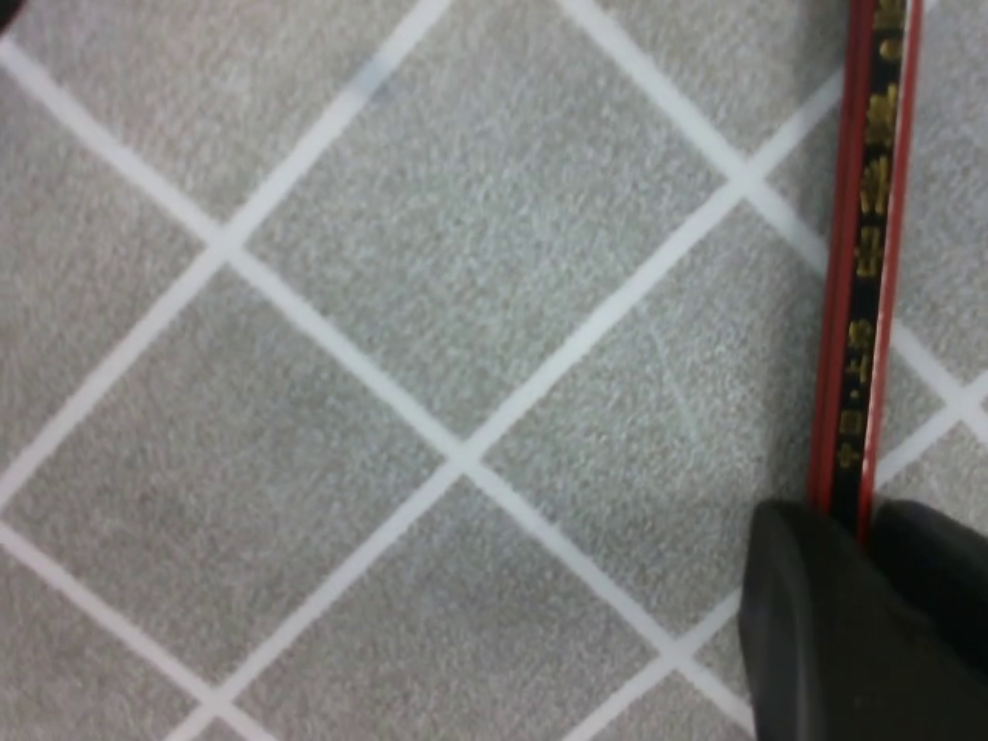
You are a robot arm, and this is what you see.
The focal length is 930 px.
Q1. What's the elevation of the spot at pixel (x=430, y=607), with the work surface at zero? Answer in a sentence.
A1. Its height is 0.0 cm.

